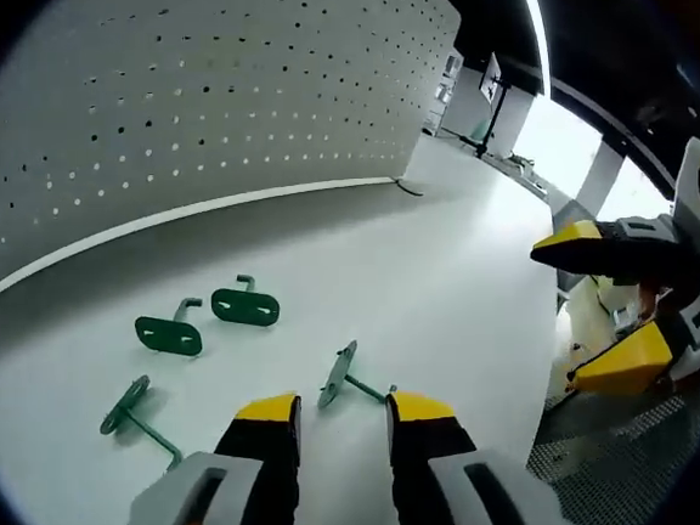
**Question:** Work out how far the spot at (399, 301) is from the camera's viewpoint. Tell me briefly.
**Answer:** About 8.3 inches.

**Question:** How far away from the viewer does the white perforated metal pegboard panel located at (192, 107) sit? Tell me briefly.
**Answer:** That's 6.4 inches.

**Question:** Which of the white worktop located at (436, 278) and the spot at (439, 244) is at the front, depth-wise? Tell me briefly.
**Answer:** the white worktop located at (436, 278)

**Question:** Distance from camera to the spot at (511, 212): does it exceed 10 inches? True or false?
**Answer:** True

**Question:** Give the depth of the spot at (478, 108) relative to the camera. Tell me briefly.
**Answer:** The camera is 148.6 inches from the spot at (478, 108).

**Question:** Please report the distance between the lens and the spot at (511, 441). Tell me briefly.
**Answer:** It's roughly 5.0 inches from the lens.

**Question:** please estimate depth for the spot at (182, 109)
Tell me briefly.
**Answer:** About 6.2 inches.

